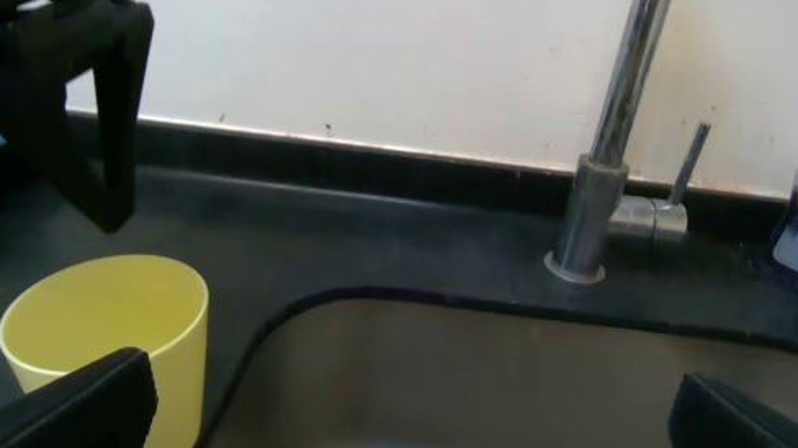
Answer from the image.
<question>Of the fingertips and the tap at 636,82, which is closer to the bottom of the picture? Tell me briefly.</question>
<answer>The fingertips are nearer the bottom of the picture than the tap at 636,82.</answer>
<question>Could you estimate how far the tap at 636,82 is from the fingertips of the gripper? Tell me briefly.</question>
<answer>The distance separating the tap at 636,82 from the fingertips is 0.327 m.</answer>
